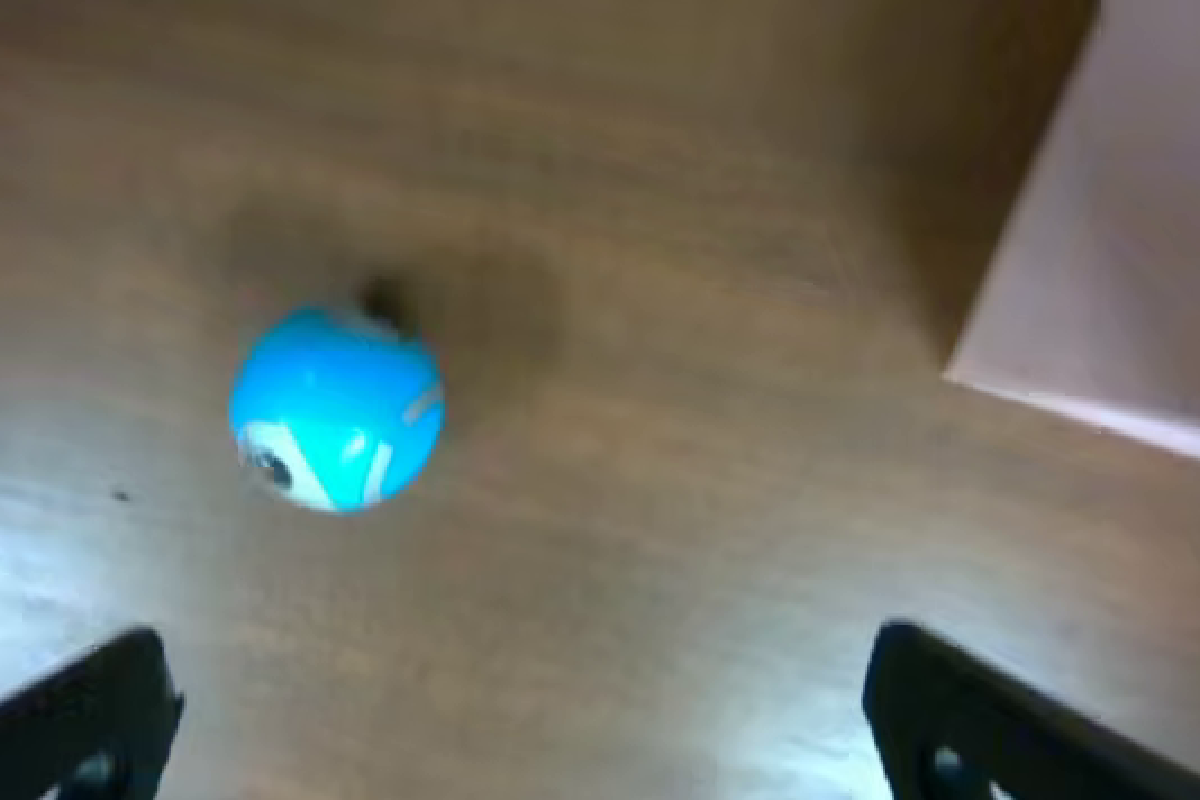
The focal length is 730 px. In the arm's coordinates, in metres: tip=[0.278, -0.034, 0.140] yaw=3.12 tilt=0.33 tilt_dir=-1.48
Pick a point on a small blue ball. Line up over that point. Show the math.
Small blue ball: at (340, 414)
Spot straight below the gripper: (544, 448)
Gap right in the image: about -0.053 m
Gap up in the image: about 0.019 m
Image right, in the arm's axes = (cos(yaw), sin(yaw)) = (cos(3.12), sin(3.12)) = (-1.000, 0.022)
Image up, in the arm's axes = (-sin(yaw), cos(yaw)) = (-0.022, -1.000)
Move = gap right * image right + gap up * image up = -0.053 * (-1.000, 0.022) + 0.019 * (-0.022, -1.000) = (0.053, -0.020) m
Target = tip + move = (0.278, -0.034) + (0.053, -0.020) = (0.331, -0.054) m
Length of the move = sqrt(0.053^2 + (-0.020)^2) = 0.057 m
Already lined up (within 0.02 m)? 0.057 >= 0.02, so no
